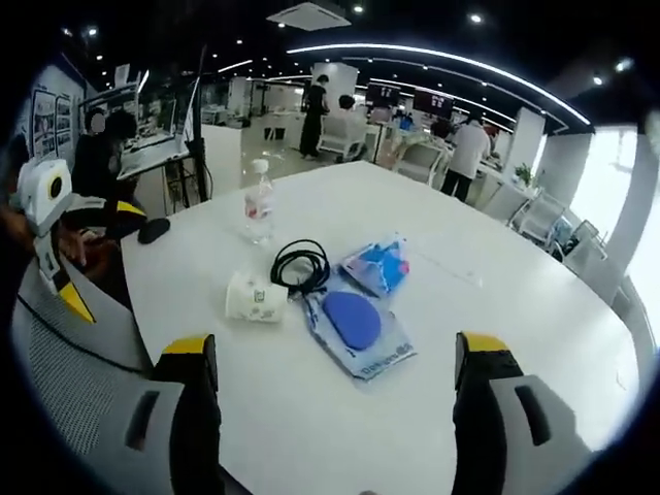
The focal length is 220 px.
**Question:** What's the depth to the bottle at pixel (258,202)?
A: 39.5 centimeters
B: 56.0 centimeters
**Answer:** A

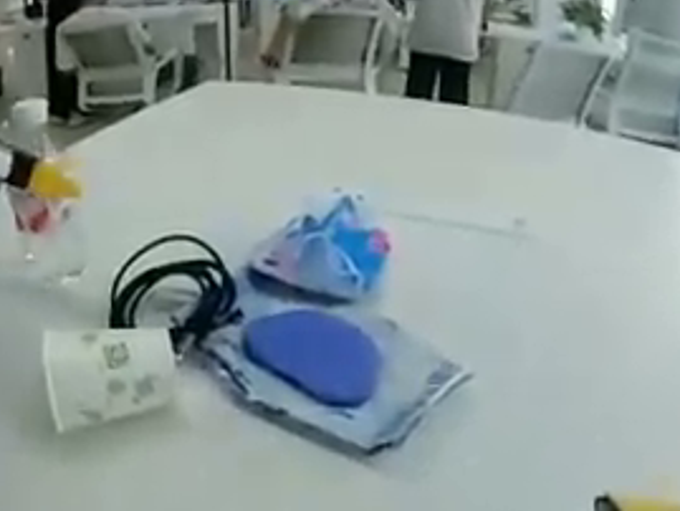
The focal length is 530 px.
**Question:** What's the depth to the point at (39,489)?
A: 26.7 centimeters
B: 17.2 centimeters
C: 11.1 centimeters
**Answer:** A

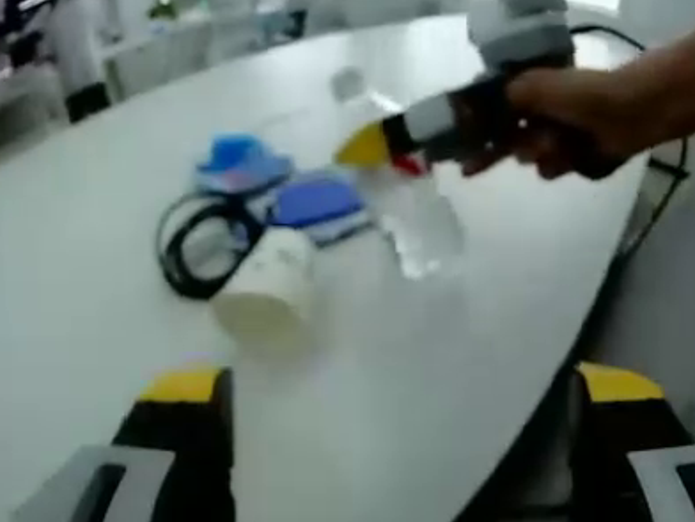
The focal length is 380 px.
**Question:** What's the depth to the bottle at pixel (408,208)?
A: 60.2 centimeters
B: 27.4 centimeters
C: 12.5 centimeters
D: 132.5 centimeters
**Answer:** B

